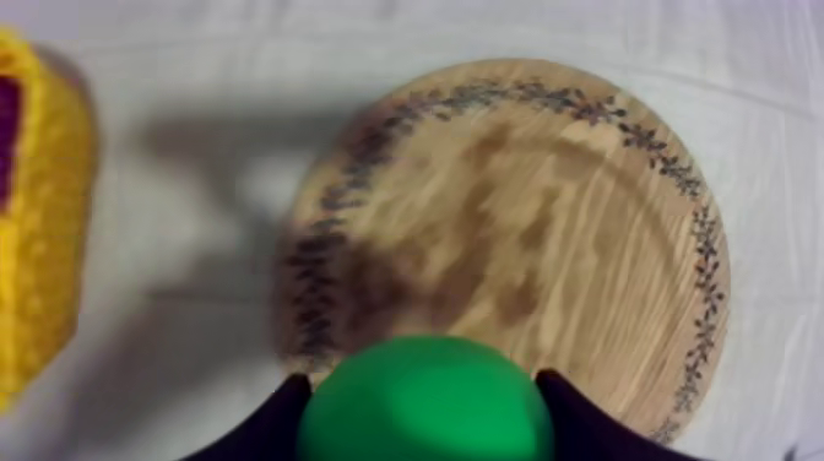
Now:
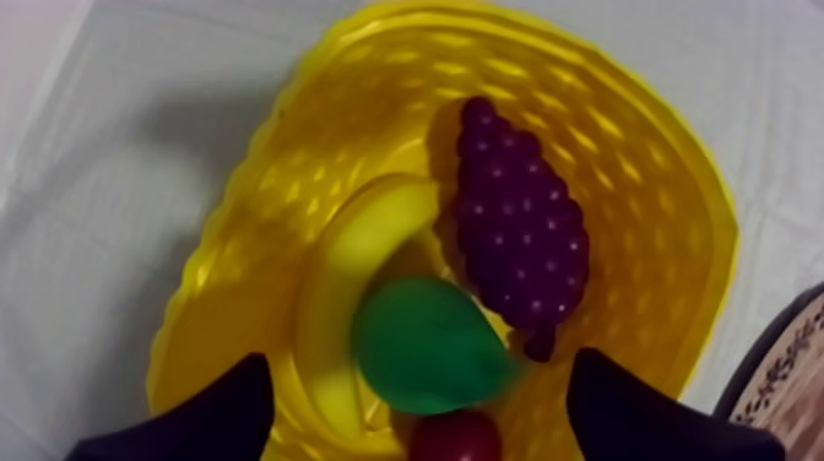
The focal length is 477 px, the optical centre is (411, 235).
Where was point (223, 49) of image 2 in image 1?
out of view
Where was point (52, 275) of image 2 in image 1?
out of view
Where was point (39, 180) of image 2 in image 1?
out of view
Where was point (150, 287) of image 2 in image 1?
out of view
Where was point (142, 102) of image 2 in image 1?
out of view
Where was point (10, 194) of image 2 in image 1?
out of view
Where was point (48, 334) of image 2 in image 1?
out of view
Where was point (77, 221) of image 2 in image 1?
out of view
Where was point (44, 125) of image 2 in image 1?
out of view
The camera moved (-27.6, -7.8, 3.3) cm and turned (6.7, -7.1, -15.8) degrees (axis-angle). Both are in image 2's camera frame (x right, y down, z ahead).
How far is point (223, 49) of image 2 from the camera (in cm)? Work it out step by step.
Same point in image 1: out of view, so can't triangulate
Estimated depth ~ 28.5 cm
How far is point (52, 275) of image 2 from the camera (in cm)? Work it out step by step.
Same point in image 1: out of view, so can't triangulate
Estimated depth ~ 27.9 cm
